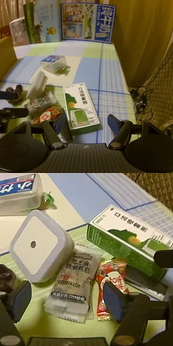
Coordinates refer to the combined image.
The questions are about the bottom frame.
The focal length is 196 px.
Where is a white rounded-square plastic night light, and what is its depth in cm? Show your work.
Location: (41, 247)
Edges: (20, 270), (58, 224)
Size in the image = √((58 - 20)² + (270 - 224)²) = 60 px
Actual size ≈ 6.6 cm
Depth = focal length · actual size / size in the image = 196 · 6.6 / 60 = 21.6 cm
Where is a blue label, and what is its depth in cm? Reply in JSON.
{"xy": [11, 187], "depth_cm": 27.0}
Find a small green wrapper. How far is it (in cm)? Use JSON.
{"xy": [48, 200], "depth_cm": 29.9}
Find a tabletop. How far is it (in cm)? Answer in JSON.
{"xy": [86, 176], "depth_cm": 38.0}
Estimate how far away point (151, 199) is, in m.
0.347
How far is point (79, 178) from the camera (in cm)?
37.2
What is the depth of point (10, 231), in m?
0.267
